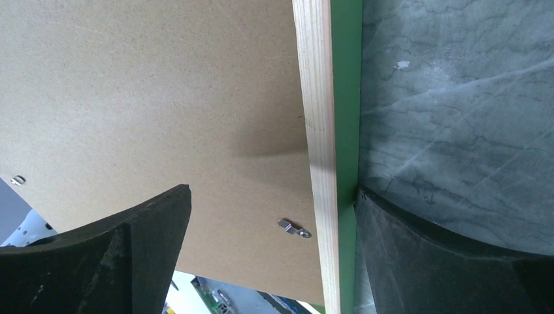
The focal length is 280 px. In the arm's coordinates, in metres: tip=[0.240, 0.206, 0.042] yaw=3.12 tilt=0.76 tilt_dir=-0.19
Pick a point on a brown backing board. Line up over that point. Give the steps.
Brown backing board: at (151, 98)
Spot straight below the gripper: (284, 180)
Offset right in the image: about -0.077 m
Offset up in the image: about 0.031 m
Image right, in the arm's axes = (cos(yaw), sin(yaw)) = (cos(3.12), sin(3.12)) = (-1.000, 0.022)
Image up, in the arm's axes = (-sin(yaw), cos(yaw)) = (-0.022, -1.000)
Move = offset right * image right + offset up * image up = -0.077 * (-1.000, 0.022) + 0.031 * (-0.022, -1.000) = (0.076, -0.033) m
New position = tip + move = (0.240, 0.206) + (0.076, -0.033) = (0.316, 0.173) m
Distance to move = sqrt(0.076^2 + (-0.033)^2) = 0.083 m
Lined up before the move (within 0.02 m)? 0.083 >= 0.02, so no
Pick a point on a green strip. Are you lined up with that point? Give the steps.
Green strip: at (347, 147)
Spot straight below the gripper: (284, 180)
Offset right in the image: about 0.027 m
Offset up in the image: about 0.034 m
Image right, in the arm's axes = (cos(yaw), sin(yaw)) = (cos(3.12), sin(3.12)) = (-1.000, 0.022)
Image up, in the arm's axes = (-sin(yaw), cos(yaw)) = (-0.022, -1.000)
Move = offset right * image right + offset up * image up = 0.027 * (-1.000, 0.022) + 0.034 * (-0.022, -1.000) = (-0.028, -0.033) m
New position = tip + move = (0.240, 0.206) + (-0.028, -0.033) = (0.212, 0.173) m
Distance to move = sqrt((-0.028)^2 + (-0.033)^2) = 0.043 m
Lined up (within 0.02 m)? 0.043 >= 0.02, so no
